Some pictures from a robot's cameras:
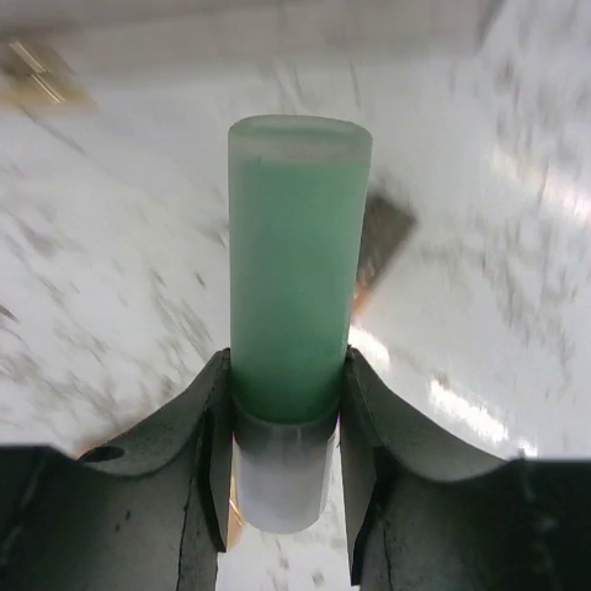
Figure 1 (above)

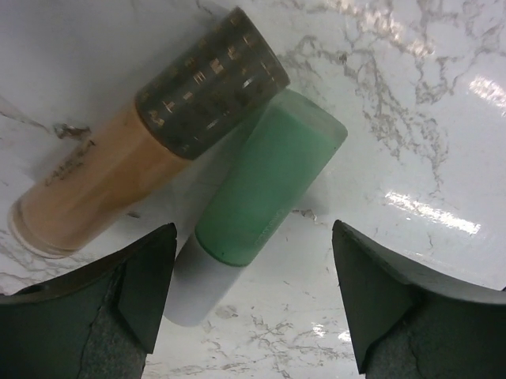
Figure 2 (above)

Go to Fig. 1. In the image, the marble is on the left.
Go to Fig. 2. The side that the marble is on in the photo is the right.
